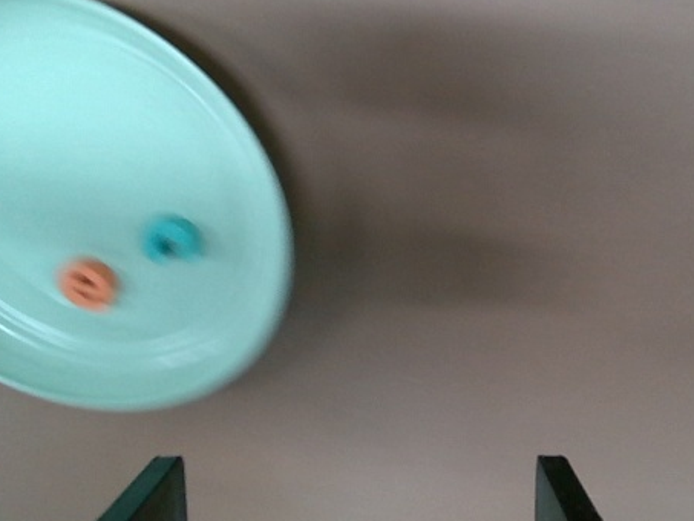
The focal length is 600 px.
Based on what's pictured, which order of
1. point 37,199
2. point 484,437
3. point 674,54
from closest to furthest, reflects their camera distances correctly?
point 674,54 < point 37,199 < point 484,437

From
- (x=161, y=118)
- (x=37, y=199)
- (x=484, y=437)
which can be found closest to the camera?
(x=161, y=118)

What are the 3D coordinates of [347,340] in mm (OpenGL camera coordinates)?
(1, -41, -307)

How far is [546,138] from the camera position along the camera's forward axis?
0.802ft

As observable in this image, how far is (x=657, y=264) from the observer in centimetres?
26.5

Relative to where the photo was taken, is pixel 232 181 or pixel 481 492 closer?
pixel 232 181

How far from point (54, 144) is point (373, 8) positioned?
152 millimetres

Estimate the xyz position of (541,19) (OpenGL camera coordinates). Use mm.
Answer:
(76, 94, -223)

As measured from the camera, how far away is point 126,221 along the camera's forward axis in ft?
0.937

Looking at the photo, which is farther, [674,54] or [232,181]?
[232,181]

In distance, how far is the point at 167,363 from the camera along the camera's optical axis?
0.308 m

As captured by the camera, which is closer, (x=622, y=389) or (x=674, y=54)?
(x=674, y=54)

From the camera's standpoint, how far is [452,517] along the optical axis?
1.187 feet

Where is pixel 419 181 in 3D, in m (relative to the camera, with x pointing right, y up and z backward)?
(0.032, 0.035, -0.261)

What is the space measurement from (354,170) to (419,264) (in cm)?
5.5

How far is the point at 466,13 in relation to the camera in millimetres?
225

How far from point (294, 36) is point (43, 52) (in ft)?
0.339

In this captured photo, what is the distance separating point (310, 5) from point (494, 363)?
0.631 feet

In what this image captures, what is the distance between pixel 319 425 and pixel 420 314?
0.094 m

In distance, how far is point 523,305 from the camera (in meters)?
0.285

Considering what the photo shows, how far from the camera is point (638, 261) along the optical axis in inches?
10.46

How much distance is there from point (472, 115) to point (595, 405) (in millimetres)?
172

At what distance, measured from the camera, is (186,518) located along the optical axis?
15.4 cm
